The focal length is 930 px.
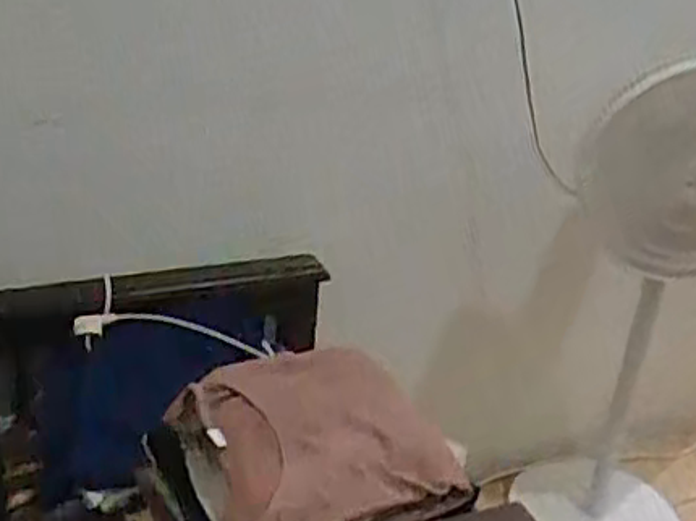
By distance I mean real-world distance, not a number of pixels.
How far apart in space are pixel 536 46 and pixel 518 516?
0.657 m

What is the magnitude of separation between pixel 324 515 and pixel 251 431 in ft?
0.406

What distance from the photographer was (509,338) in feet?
5.690

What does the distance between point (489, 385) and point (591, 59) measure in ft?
2.323

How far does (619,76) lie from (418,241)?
408 millimetres

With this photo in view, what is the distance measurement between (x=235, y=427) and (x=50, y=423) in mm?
347

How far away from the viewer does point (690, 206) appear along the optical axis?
1.292m

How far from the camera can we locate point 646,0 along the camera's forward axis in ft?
3.993

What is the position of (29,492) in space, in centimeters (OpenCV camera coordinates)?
(-40.1, 29.3, 117.1)

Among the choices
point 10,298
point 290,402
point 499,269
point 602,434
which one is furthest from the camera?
point 602,434

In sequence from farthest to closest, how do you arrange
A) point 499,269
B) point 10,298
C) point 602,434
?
1. point 602,434
2. point 499,269
3. point 10,298

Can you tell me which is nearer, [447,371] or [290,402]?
[290,402]

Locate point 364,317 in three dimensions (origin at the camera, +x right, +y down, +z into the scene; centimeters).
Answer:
(2.8, 9.5, 153.9)

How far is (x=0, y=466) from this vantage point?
115.5 cm

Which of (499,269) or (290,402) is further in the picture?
(499,269)

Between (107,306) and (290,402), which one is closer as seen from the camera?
(290,402)

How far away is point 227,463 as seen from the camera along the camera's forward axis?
96.5 cm

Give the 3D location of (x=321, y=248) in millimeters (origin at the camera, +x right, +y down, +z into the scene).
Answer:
(-40, -18, 1385)

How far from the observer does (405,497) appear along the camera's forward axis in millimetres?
931

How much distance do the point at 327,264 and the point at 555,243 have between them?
0.488 m

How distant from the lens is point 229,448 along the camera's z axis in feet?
3.163

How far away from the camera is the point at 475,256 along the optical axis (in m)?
1.597

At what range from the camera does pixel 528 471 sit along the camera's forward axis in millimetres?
1841
